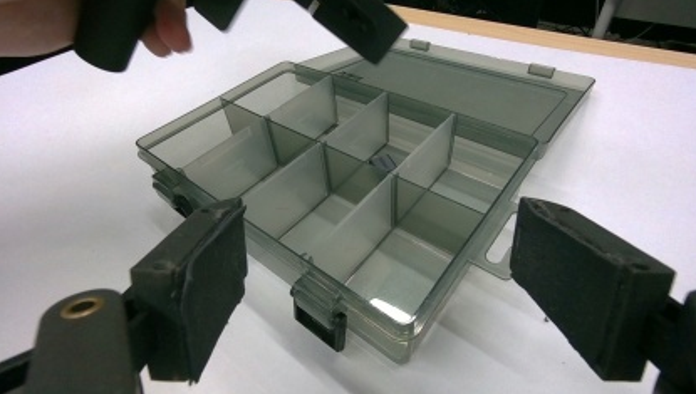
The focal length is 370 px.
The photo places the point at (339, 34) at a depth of 6.2 inches.
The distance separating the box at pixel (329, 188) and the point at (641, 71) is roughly 11.3 inches.
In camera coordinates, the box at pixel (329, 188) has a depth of 9.0 inches.
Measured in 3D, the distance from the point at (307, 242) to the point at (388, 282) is 2.0 inches.
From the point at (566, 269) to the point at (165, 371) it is 3.1 inches.
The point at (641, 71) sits 11.9 inches from the camera.
